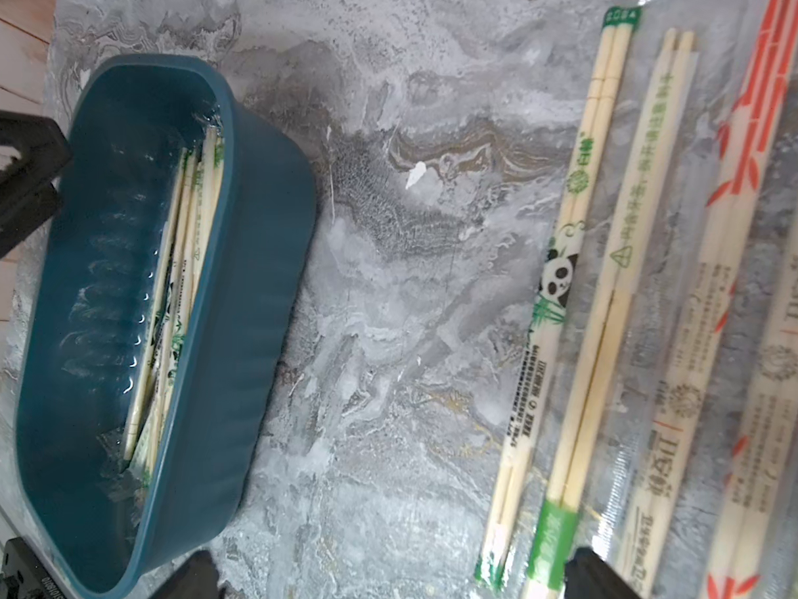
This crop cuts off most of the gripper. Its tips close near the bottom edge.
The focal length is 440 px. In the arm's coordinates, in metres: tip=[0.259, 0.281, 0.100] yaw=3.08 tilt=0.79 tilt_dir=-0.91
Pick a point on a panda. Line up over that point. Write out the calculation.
Panda: pixel (559, 268)
Going straight down, the gripper lands at: (524, 491)
Error right in the picture ~ 0.015 m
Error up in the picture ~ 0.076 m
Picture right, in the arm's axes = (cos(yaw), sin(yaw)) = (cos(3.08), sin(3.08)) = (-0.998, 0.062)
Picture up, in the arm's axes = (-sin(yaw), cos(yaw)) = (-0.062, -0.998)
Move = error right * picture right + error up * picture up = 0.015 * (-0.998, 0.062) + 0.076 * (-0.062, -0.998) = (-0.020, -0.075) m
New position = tip + move = (0.259, 0.281) + (-0.020, -0.075) = (0.239, 0.206) m
Length of the move = sqrt((-0.020)**2 + (-0.075)**2) = 0.078 m
Lined up before the move (within 0.02 m)? 0.078 >= 0.02, so no
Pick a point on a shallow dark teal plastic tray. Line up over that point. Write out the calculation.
Shallow dark teal plastic tray: pixel (147, 98)
Going straight down, the gripper lands at: (524, 491)
Error right in the picture ~ -0.200 m
Error up in the picture ~ 0.186 m
Picture right, in the arm's axes = (cos(yaw), sin(yaw)) = (cos(3.08), sin(3.08)) = (-0.998, 0.062)
Picture up, in the arm's axes = (-sin(yaw), cos(yaw)) = (-0.062, -0.998)
Move = error right * picture right + error up * picture up = -0.200 * (-0.998, 0.062) + 0.186 * (-0.062, -0.998) = (0.188, -0.198) m
New position = tip + move = (0.259, 0.281) + (0.188, -0.198) = (0.447, 0.083) m
Length of the move = sqrt(0.188**2 + (-0.198)**2) = 0.273 m
Lined up before the move (within 0.02 m)? 0.273 >= 0.02, so no
